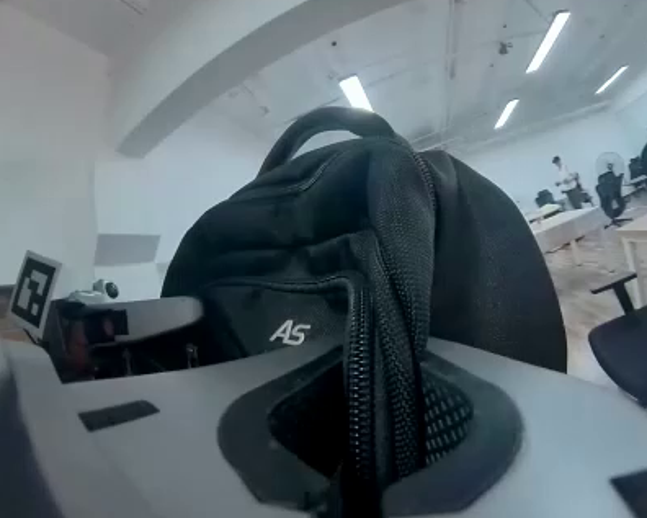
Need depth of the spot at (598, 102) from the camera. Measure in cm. 308.9
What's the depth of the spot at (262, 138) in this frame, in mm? 3305
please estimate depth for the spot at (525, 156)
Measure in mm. 4476
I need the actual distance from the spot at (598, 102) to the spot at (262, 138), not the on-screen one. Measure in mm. 8211
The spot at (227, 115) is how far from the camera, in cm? 273.0
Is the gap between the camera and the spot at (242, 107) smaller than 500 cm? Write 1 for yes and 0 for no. 1
